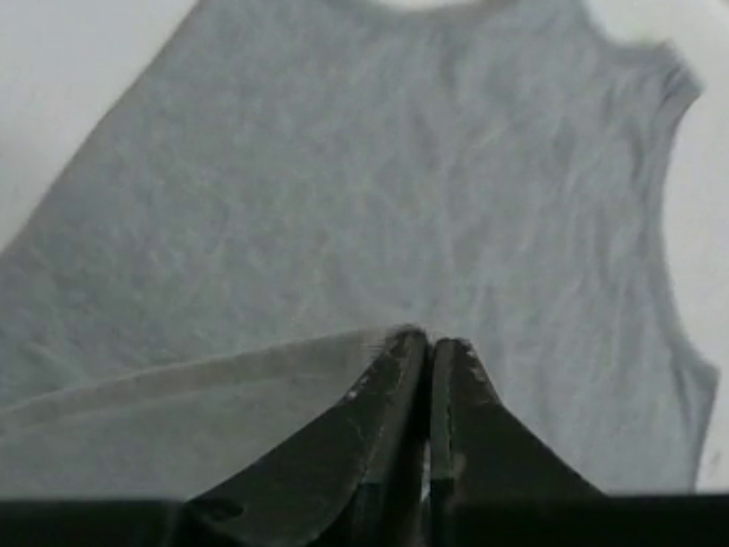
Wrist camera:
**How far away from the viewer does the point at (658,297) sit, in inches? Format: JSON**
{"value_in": 21.6}

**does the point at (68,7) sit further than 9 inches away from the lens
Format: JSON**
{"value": true}

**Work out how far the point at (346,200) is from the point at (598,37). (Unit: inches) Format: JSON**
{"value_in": 10.9}

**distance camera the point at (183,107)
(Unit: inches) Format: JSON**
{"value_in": 14.1}

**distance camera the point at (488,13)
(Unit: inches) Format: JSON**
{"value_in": 19.6}

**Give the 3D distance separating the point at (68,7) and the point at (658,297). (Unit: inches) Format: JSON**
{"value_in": 15.8}

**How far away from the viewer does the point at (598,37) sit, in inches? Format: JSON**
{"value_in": 22.4}

